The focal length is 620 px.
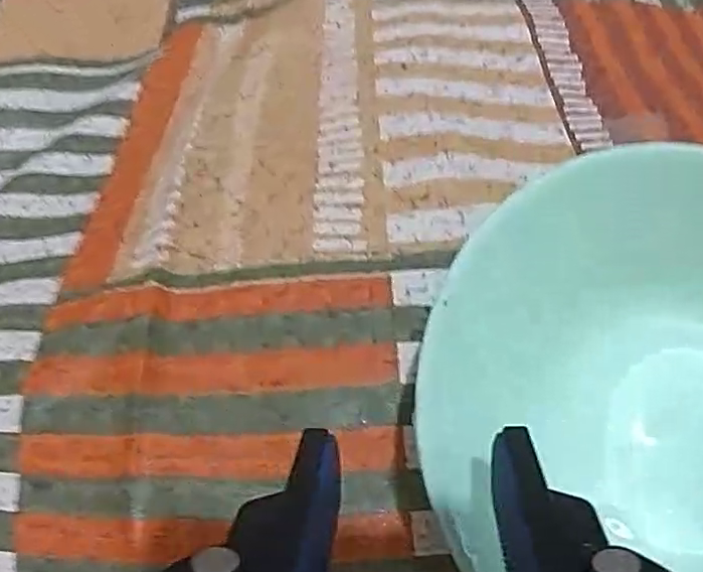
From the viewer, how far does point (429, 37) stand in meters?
0.271

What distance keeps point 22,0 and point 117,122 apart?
15.6 cm

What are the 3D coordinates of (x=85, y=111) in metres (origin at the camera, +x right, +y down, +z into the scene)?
(-0.132, -0.085, 0.276)

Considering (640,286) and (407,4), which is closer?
(640,286)

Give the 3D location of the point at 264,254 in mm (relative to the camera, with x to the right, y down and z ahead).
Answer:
(-28, -10, 198)

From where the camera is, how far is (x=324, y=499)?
9.9 centimetres

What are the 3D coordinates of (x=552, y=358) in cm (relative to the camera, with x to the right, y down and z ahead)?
(5.1, 1.9, 15.2)

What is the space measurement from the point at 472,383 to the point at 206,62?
223 millimetres

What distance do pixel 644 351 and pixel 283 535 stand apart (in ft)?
0.404

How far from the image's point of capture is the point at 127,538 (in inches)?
6.02

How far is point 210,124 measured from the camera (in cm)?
24.4

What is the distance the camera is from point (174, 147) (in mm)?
241

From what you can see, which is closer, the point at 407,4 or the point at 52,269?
the point at 52,269

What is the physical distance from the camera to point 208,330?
0.603ft

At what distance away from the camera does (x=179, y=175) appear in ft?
0.733

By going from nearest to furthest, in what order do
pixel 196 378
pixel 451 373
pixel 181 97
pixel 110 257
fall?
pixel 451 373
pixel 196 378
pixel 110 257
pixel 181 97

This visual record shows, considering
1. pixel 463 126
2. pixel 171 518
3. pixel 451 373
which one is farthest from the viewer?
pixel 463 126

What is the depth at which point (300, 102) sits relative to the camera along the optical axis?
24.6cm

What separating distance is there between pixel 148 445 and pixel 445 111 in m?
0.164

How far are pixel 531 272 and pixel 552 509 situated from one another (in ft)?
0.236

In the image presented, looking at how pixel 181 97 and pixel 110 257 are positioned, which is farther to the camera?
pixel 181 97

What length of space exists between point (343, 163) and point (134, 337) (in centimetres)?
9.5

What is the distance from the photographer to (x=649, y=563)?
0.072 m
